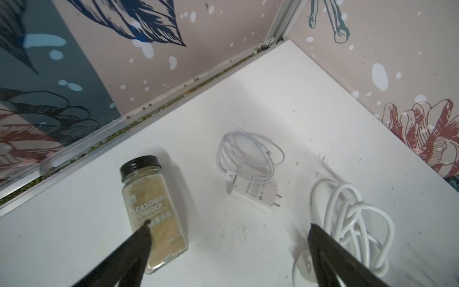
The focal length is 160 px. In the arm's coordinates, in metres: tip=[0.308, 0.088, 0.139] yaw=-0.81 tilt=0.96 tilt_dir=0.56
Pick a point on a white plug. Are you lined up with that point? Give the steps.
White plug: at (257, 193)
Spot straight below the gripper: (200, 229)
Offset right in the picture ≈ 0.070 m
Offset up in the picture ≈ 0.038 m
Picture right, in the arm's axes = (cos(yaw), sin(yaw)) = (cos(-0.81), sin(-0.81)) = (0.689, -0.724)
Picture up, in the arm's axes = (-sin(yaw), cos(yaw)) = (0.724, 0.689)
Move = offset right × picture right + offset up × picture up = 0.070 × (0.689, -0.724) + 0.038 × (0.724, 0.689) = (0.076, -0.024) m
New position = tip + move = (0.308, 0.088) + (0.076, -0.024) = (0.384, 0.064) m
Distance to move = √(0.076² + (-0.024)²) = 0.080 m
Lined up (within 0.02 m)? 0.080 ≥ 0.02, so no
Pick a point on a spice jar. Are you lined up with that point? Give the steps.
Spice jar: at (145, 192)
Spot straight below the gripper: (200, 229)
Offset right in the picture ≈ -0.065 m
Offset up in the picture ≈ 0.032 m
Picture right, in the arm's axes = (cos(yaw), sin(yaw)) = (cos(-0.81), sin(-0.81)) = (0.689, -0.724)
Picture up, in the arm's axes = (-sin(yaw), cos(yaw)) = (0.724, 0.689)
Move = offset right × picture right + offset up × picture up = -0.065 × (0.689, -0.724) + 0.032 × (0.724, 0.689) = (-0.022, 0.069) m
New position = tip + move = (0.308, 0.088) + (-0.022, 0.069) = (0.286, 0.157) m
Distance to move = √((-0.022)² + 0.069²) = 0.072 m
Lined up (within 0.02 m)? 0.072 ≥ 0.02, so no
